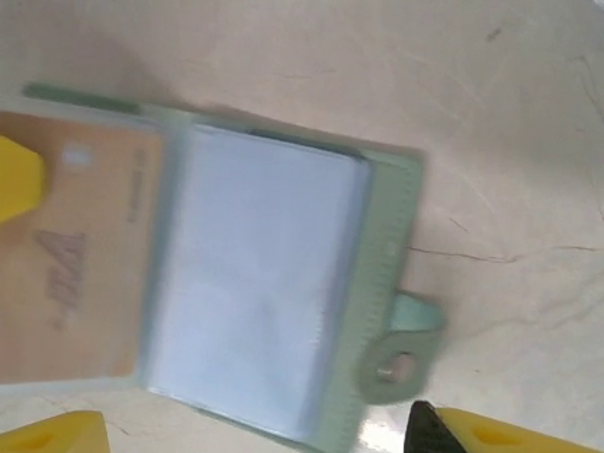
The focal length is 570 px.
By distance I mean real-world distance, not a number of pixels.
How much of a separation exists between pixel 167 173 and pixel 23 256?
53 mm

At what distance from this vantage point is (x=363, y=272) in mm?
181

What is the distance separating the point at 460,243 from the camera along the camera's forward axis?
177mm

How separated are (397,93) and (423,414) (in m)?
0.114

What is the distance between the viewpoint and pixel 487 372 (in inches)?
7.04

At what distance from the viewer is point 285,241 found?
186 millimetres

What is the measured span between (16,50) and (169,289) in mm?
119

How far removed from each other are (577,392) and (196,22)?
0.552 feet

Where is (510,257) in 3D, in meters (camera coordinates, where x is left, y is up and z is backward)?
(-0.061, -0.009, -0.173)

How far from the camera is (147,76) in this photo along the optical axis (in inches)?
8.04

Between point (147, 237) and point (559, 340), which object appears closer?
point (559, 340)

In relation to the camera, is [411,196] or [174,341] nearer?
[411,196]

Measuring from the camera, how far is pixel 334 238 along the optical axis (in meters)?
0.181

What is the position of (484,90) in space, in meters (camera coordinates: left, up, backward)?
(-0.053, 0.039, -0.170)

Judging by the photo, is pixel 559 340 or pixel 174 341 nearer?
pixel 559 340

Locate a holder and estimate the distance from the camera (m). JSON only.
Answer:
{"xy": [273, 295], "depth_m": 0.189}

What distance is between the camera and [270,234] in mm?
187

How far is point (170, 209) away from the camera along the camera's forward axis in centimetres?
19.5
